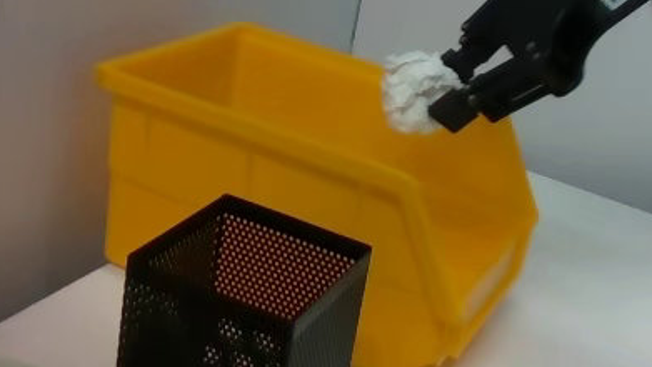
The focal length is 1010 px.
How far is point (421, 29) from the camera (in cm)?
86.5
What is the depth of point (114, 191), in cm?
54.6
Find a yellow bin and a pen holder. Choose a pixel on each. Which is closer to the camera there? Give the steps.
Yellow bin: pixel (282, 147), depth ~ 48.8 cm
Pen holder: pixel (242, 306), depth ~ 35.9 cm
Depths: 35.9 < 48.8
Answer: pen holder
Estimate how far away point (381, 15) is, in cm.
87.2
